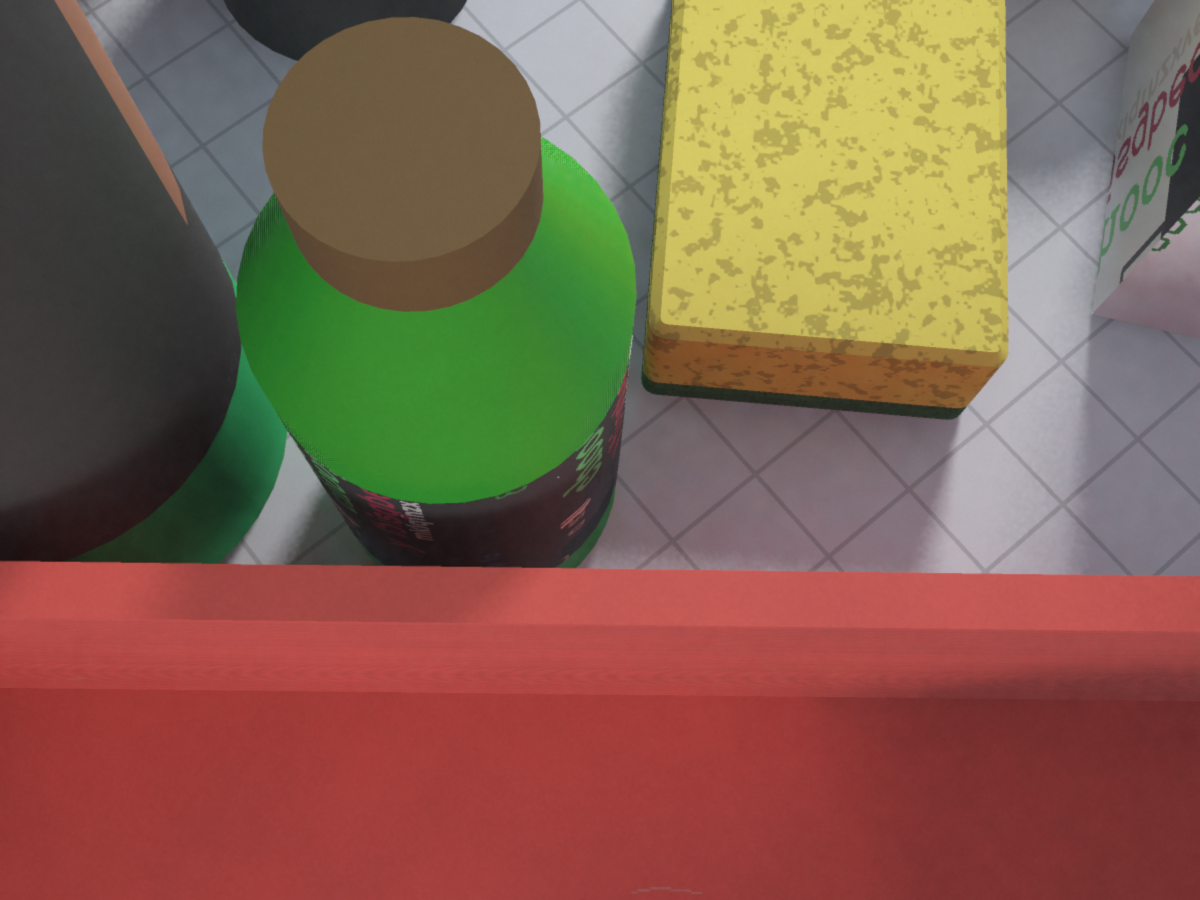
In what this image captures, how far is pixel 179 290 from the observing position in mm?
194

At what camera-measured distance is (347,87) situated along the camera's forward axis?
146 mm

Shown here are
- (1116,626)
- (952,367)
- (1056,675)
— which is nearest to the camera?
(1116,626)

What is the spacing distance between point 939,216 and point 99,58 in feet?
0.491

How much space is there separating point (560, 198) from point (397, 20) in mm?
30

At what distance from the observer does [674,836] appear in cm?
24.1

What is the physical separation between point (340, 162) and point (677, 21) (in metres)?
0.136

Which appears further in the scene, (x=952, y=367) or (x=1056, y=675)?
(x=952, y=367)

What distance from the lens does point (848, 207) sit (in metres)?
0.248

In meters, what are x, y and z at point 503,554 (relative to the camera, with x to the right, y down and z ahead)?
(-0.016, 0.017, 0.218)

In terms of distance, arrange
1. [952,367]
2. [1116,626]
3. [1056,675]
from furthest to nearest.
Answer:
[952,367]
[1056,675]
[1116,626]

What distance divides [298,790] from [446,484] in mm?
94

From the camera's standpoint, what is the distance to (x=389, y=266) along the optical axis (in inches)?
5.54

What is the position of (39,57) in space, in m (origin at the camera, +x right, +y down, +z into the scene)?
(-0.060, -0.042, 0.143)

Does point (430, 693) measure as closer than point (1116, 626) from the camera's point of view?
No

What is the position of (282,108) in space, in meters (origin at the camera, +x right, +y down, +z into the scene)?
(-0.034, -0.037, 0.145)

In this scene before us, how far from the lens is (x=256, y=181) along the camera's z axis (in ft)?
0.930

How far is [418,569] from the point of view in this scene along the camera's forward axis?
0.182 metres

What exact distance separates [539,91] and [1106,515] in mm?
148

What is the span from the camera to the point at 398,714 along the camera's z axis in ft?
0.810

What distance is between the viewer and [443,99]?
146mm

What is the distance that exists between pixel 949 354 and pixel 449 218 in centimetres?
12.7

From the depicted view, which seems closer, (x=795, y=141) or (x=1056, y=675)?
(x=1056, y=675)
